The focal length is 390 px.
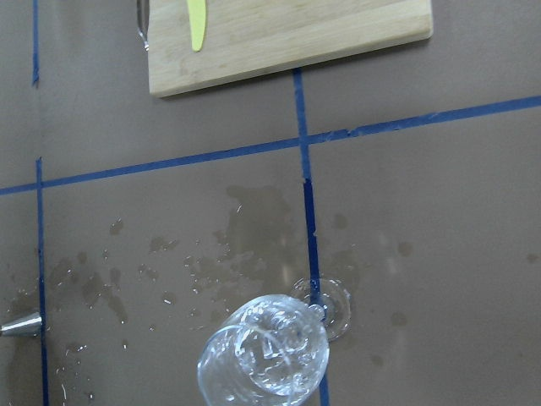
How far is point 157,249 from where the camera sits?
492mm

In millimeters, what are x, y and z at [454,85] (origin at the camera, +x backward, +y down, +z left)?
(-382, -114, -179)

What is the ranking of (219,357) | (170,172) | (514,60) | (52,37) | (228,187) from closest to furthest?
(219,357), (514,60), (228,187), (170,172), (52,37)

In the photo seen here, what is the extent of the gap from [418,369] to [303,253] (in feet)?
0.521

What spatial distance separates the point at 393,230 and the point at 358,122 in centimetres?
11.9

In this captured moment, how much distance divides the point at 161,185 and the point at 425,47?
33.9 centimetres

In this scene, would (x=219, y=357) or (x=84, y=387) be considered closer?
(x=219, y=357)

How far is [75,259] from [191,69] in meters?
0.302

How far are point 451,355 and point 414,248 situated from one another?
0.106 meters

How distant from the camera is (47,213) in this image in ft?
1.838

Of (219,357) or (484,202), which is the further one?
(484,202)

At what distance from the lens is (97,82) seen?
0.541 meters

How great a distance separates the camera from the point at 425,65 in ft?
1.288

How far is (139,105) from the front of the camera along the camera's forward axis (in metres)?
0.514

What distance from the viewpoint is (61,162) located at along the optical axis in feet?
1.826

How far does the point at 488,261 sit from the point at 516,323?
5.9 cm

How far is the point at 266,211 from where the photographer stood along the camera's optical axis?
44.4 cm

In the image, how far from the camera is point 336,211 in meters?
0.416

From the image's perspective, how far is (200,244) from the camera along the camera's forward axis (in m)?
0.471

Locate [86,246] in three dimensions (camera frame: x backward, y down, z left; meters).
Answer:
(-0.532, 0.061, 0.252)

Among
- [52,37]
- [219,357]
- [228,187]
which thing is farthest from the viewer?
[52,37]

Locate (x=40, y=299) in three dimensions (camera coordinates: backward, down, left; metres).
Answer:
(-0.556, 0.140, 0.330)
